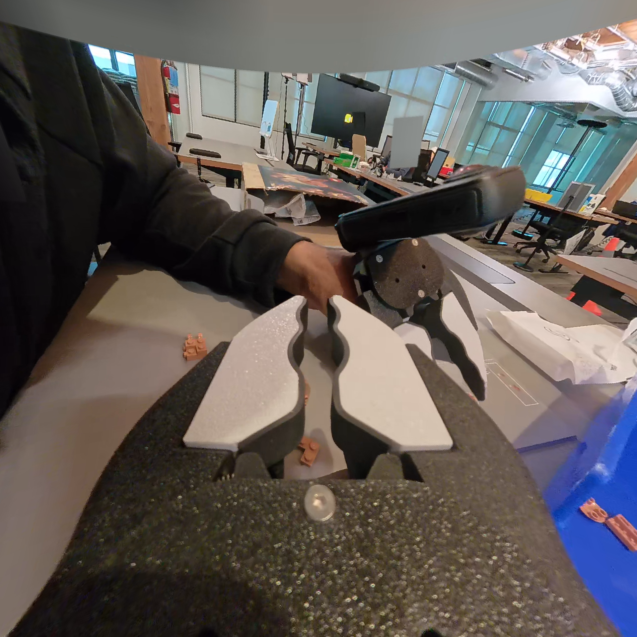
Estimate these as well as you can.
Q1. Which is nearer in depth, pixel x=288, y=400 or pixel x=1, y=247?
A1. Pixel x=288, y=400

Q2. Which is nearer in depth, pixel x=368, y=389 or pixel x=37, y=569?
A2. Pixel x=368, y=389

Q3. Which is nearer in depth, pixel x=580, y=417 or pixel x=400, y=289?
A3. Pixel x=400, y=289

Q4. Say the depth of pixel x=207, y=312.
A4. 0.280 m

Q5. dist pixel x=1, y=247 to pixel x=400, y=289?
A5. 0.252 m

